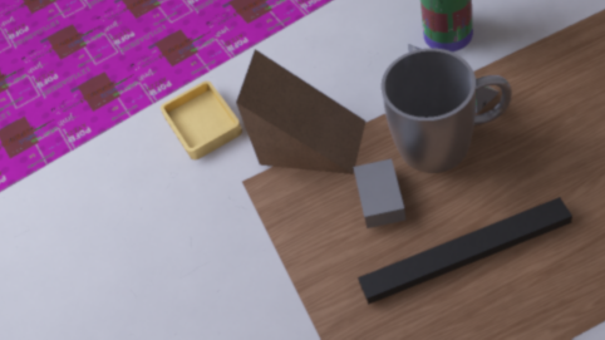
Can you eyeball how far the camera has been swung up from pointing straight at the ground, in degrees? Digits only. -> 36
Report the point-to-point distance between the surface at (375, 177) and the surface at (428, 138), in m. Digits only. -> 0.073
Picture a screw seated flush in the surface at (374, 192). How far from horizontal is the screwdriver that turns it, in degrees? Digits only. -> 90
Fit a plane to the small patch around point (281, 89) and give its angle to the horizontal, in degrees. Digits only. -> 46
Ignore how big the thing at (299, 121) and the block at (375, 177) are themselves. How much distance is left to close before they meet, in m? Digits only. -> 0.007
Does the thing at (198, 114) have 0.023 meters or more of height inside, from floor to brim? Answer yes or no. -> no
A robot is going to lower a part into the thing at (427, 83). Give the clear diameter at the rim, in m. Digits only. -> 0.082
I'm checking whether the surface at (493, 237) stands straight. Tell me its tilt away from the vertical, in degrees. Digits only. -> 90
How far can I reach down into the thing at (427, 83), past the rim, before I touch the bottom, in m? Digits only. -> 0.092
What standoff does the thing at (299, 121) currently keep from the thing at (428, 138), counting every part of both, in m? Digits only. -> 0.039
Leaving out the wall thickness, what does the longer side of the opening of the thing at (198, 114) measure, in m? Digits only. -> 0.074
